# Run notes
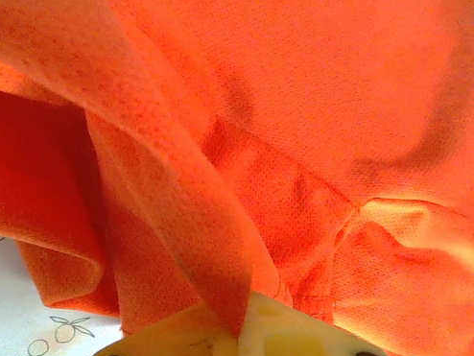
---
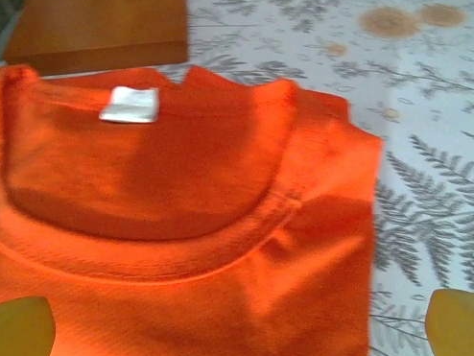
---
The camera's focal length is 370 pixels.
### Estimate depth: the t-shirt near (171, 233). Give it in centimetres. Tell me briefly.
The scene depth at the t-shirt near (171, 233) is 13.8 centimetres.

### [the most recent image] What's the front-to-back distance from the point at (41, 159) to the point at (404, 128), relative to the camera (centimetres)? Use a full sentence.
Taking the point at (41, 159) as the reference, the point at (404, 128) is farther away by 5.0 centimetres.

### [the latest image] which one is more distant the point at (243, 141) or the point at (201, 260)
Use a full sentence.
Between the point at (201, 260) and the point at (243, 141), the one that lies farther from the camera is the point at (243, 141).

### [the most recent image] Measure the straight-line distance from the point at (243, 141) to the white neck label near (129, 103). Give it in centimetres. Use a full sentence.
The white neck label near (129, 103) lies at a distance from the point at (243, 141) of about 5.5 centimetres.

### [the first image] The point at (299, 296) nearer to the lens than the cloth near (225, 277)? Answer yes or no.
no

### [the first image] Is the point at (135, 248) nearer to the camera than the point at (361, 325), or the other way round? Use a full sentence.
Of the point at (361, 325) and the point at (135, 248), the camera is closer to the point at (135, 248).

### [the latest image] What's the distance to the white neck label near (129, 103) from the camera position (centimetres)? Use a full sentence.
The camera is separated from the white neck label near (129, 103) by 17.0 centimetres.

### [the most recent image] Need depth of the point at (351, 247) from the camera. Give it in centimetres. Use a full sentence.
In camera coordinates, the point at (351, 247) has a depth of 14.7 centimetres.

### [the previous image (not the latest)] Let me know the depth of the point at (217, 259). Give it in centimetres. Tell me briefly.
The point at (217, 259) sits 8.2 centimetres from the camera.

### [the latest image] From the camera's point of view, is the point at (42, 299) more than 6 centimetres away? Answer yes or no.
yes

